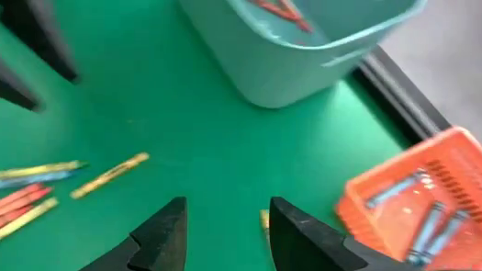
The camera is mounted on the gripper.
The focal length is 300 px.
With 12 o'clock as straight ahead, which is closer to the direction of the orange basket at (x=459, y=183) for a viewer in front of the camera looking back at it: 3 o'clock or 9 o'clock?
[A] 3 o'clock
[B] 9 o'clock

B

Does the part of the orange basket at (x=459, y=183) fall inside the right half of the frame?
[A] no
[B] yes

B

